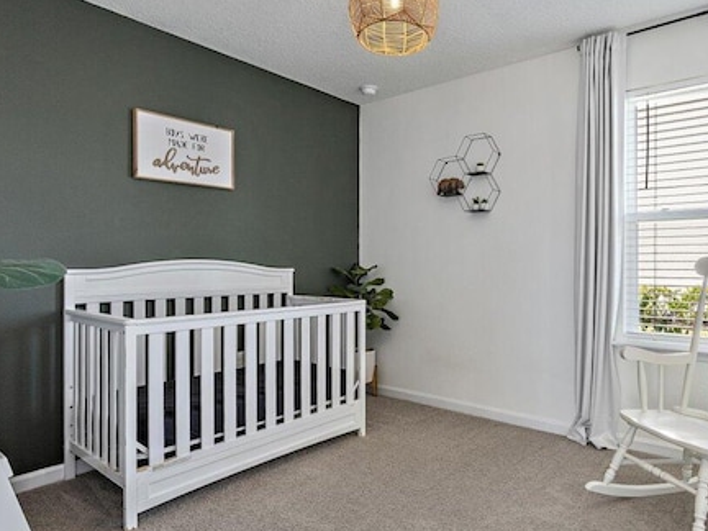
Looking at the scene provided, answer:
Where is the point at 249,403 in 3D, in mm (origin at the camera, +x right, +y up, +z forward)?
(-476, -649, 2526)

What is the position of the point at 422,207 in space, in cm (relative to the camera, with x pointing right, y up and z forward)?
(50, 42, 375)

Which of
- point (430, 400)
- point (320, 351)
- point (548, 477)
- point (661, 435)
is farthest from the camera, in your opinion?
point (430, 400)

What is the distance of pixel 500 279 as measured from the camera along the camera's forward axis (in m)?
3.31

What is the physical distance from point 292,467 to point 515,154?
223cm

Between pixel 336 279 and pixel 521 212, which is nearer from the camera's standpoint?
pixel 521 212

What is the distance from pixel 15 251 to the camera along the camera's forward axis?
2.49 metres

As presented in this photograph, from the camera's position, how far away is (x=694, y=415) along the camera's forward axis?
2.11 metres

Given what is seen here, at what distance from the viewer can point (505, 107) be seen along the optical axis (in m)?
3.26

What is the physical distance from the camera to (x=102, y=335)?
2.29 meters

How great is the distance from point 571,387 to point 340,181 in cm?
220

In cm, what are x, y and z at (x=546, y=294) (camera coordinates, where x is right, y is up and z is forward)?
(118, -18, 307)

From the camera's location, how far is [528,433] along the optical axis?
3.04 metres

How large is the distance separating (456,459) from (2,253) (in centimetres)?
232

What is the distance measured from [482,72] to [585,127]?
2.89 ft

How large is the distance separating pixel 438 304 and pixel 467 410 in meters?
0.75

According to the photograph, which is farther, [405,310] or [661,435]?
[405,310]

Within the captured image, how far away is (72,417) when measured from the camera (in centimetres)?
260

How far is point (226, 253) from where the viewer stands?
10.8 ft

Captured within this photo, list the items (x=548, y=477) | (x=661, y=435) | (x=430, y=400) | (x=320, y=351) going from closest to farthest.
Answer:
(x=661, y=435) < (x=548, y=477) < (x=320, y=351) < (x=430, y=400)

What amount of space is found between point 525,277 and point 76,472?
8.53 feet

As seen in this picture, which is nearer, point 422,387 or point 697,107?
point 697,107

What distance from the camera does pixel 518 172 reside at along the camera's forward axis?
10.5ft
